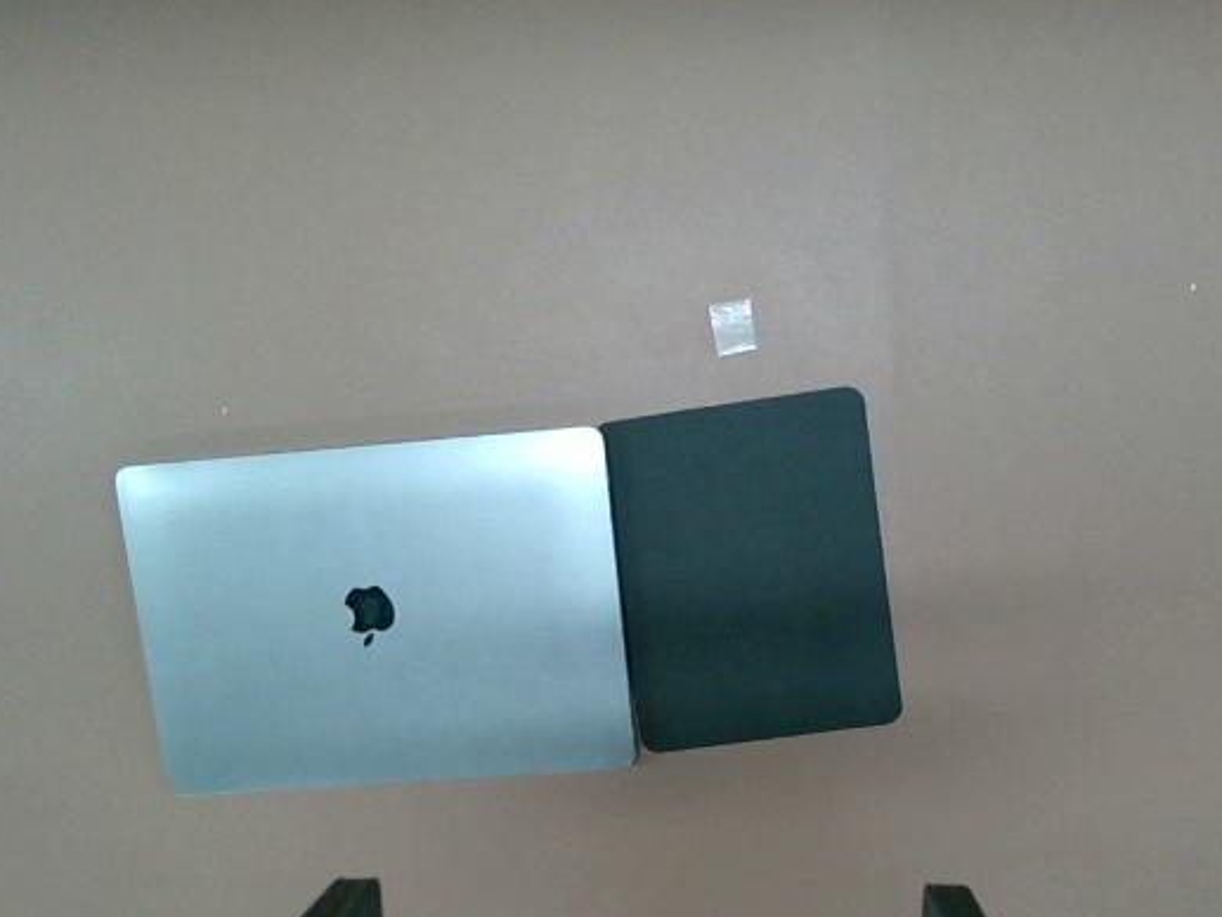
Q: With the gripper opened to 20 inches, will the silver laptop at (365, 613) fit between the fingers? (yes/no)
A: Yes
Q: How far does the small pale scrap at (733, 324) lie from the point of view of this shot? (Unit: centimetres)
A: 53 centimetres
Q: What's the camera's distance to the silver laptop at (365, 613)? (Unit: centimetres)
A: 55 centimetres
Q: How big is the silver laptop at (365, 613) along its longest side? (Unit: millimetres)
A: 295 millimetres
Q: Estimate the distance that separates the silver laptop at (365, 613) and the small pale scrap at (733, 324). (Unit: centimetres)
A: 28 centimetres
